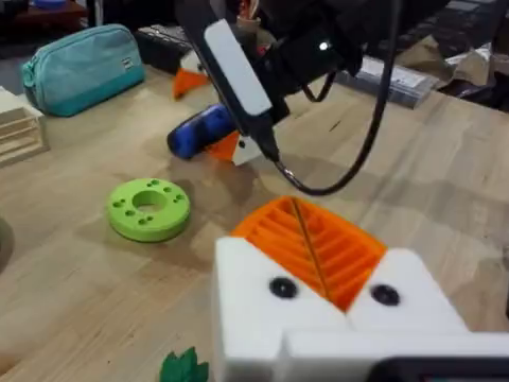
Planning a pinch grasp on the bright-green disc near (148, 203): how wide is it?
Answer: Approx. 8.5 centimetres
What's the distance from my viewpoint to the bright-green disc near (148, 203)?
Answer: Approx. 43.6 centimetres
